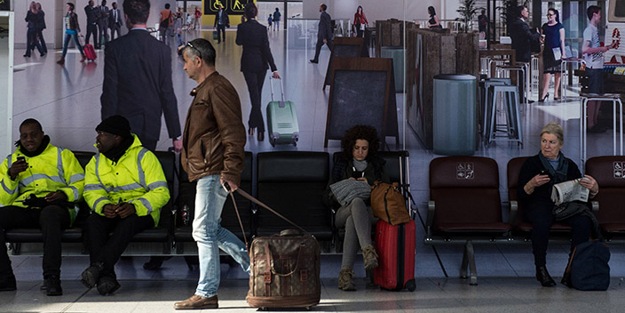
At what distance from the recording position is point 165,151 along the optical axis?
19.8ft

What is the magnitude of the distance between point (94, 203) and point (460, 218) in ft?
8.55

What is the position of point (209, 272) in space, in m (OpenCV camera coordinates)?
(-0.60, 0.67, 4.76)

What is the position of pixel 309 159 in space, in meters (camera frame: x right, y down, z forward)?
(-0.02, 0.02, 6.05)

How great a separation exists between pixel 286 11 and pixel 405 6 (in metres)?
0.93

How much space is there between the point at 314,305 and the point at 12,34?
293 centimetres

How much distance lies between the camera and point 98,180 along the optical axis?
18.2 feet

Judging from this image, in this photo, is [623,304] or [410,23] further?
[410,23]

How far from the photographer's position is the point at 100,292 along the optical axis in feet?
17.1

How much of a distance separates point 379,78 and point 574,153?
5.58 ft

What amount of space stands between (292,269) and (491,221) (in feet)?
5.97

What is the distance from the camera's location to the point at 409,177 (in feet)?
20.9

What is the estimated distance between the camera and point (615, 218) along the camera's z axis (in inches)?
239

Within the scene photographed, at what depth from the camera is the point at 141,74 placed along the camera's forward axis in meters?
6.27

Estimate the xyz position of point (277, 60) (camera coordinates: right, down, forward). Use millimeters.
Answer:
(-273, -742, 6381)

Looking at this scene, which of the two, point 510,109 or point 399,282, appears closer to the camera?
point 399,282

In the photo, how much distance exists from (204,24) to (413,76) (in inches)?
66.0

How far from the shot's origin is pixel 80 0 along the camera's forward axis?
20.9 ft

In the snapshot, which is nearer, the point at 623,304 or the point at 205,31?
the point at 623,304

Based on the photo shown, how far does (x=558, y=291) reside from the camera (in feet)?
17.9

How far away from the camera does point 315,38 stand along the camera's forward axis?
6350 mm
